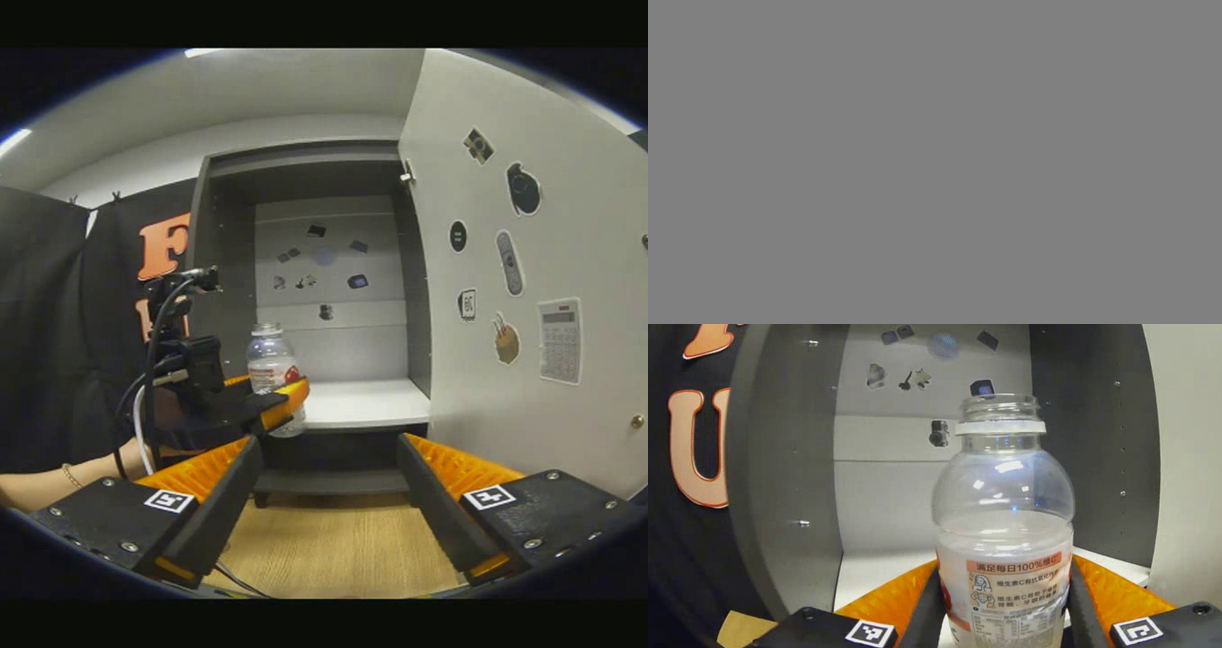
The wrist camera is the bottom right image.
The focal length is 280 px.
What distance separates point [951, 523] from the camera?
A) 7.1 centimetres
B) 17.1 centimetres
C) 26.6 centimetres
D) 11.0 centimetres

D

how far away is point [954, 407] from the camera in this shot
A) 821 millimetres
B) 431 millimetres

B

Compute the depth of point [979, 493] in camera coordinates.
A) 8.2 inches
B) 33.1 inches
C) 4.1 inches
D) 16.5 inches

C

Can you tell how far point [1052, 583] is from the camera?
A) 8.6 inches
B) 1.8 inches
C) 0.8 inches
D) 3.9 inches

D

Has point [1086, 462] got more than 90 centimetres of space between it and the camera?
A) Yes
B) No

B

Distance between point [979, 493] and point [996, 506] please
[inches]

0.3 inches

